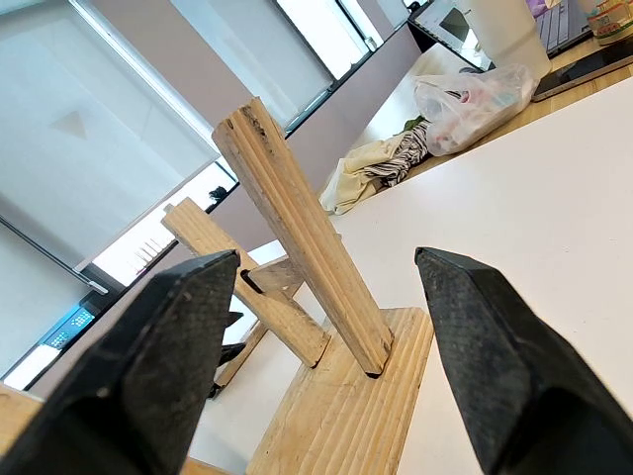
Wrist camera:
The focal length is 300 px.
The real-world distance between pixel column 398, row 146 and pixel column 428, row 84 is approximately 0.137 metres.
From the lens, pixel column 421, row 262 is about 0.101 metres away.
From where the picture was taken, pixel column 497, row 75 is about 0.486 metres away.
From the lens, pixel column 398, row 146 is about 0.649 metres away.
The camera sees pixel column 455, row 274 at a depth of 0.076 metres.
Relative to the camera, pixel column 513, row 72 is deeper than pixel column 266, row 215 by 0.280 metres.
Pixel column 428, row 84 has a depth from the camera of 0.535 metres.
